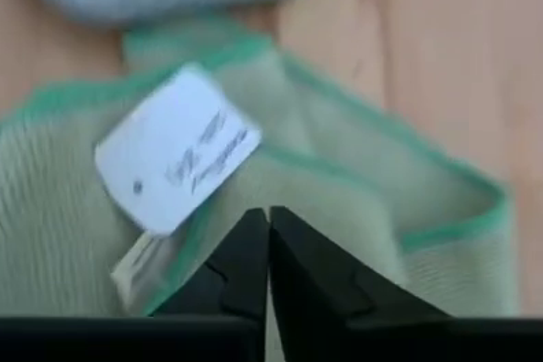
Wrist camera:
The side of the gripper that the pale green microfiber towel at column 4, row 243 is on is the left.
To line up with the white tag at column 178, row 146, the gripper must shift left.
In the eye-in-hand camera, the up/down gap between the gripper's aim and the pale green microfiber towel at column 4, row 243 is 12 mm down.
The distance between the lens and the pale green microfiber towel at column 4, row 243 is 124 mm.
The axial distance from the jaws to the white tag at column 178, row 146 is 38 mm.
